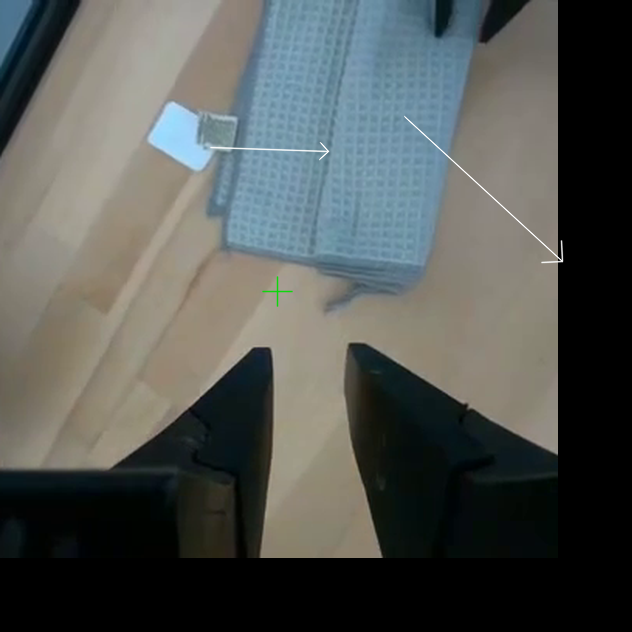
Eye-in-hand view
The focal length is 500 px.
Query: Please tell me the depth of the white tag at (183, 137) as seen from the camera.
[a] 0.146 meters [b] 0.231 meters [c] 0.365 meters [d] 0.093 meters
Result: c
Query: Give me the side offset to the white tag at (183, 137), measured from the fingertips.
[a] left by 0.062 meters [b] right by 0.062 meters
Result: a
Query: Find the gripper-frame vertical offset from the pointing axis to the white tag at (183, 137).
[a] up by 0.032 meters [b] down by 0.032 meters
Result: a
